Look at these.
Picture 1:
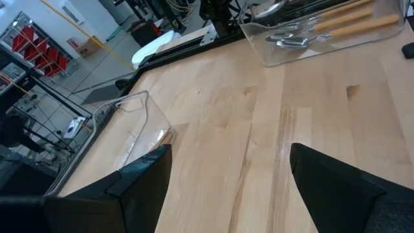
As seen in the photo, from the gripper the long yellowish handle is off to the right.
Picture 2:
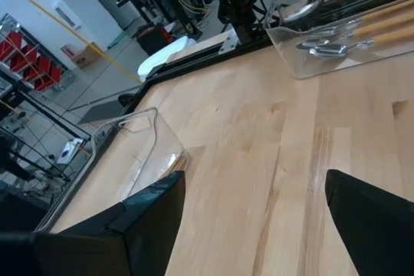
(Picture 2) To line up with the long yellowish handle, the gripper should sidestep right.
